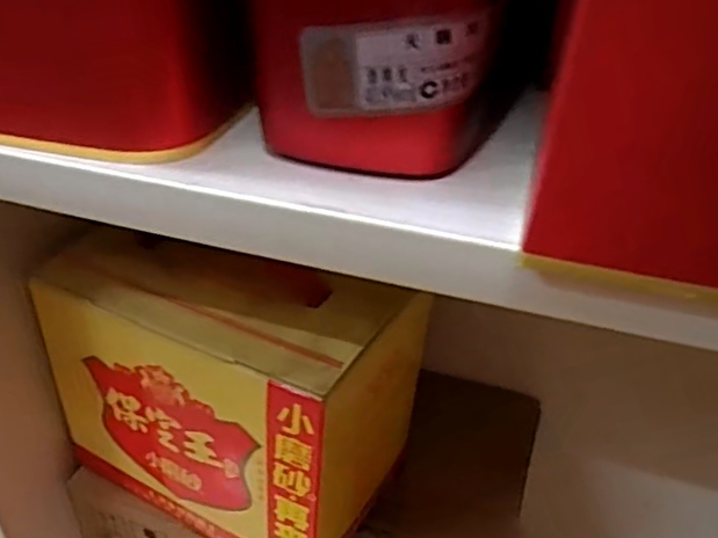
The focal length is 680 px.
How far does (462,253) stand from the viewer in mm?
184

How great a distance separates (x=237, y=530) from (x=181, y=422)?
0.076m

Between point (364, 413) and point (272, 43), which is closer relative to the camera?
point (272, 43)

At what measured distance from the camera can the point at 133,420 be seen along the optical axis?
367 mm

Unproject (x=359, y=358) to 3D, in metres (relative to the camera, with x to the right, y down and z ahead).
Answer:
(0.000, 0.043, 0.318)

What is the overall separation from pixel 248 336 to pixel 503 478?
0.745 feet

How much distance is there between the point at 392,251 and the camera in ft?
0.622

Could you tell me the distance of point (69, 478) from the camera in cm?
43.1

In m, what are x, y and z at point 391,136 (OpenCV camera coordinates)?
(0.009, -0.039, 0.213)

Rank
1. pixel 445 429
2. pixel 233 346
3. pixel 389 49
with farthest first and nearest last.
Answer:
1. pixel 445 429
2. pixel 233 346
3. pixel 389 49

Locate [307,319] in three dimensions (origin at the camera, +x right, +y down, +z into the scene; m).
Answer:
(-0.025, 0.025, 0.333)

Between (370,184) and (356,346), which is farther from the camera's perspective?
(356,346)

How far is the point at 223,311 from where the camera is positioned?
33.6 centimetres

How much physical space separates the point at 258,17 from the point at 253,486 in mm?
234

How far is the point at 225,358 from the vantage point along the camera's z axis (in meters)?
0.311

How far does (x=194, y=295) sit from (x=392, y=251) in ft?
0.601

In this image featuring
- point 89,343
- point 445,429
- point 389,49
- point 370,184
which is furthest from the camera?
point 445,429

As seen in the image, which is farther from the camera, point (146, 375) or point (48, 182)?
point (146, 375)

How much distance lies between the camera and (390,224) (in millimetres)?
186

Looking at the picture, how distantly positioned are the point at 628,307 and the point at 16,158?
0.187 metres

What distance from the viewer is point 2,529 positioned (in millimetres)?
374

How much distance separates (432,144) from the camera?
0.698 feet

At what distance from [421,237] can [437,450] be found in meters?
0.319
